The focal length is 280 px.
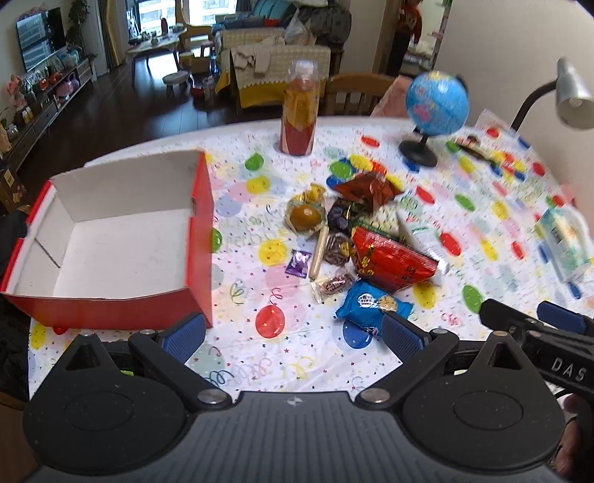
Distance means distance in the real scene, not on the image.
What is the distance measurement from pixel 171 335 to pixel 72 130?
309.4 centimetres

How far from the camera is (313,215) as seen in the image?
40.0cm

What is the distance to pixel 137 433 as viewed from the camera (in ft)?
0.136

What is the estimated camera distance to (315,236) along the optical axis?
41.3 centimetres

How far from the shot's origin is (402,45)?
5.739ft

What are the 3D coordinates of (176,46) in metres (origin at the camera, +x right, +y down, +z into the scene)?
(-1.352, -2.305, 2.362)

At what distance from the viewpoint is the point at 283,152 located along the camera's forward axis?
532 mm

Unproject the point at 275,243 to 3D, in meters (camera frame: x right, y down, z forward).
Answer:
(-0.027, -0.005, 0.399)

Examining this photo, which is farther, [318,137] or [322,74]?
[322,74]

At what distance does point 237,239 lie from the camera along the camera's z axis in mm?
400

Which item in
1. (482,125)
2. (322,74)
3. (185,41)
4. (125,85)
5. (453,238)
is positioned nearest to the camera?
(453,238)

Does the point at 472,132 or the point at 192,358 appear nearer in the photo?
the point at 192,358

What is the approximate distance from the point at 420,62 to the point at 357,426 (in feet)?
9.062

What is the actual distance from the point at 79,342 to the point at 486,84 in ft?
4.216

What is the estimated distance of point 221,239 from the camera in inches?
15.66

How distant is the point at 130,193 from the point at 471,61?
1.280 metres

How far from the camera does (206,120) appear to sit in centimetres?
197.8

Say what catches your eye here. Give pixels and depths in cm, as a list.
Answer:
- red box (111,237): 38.3 cm
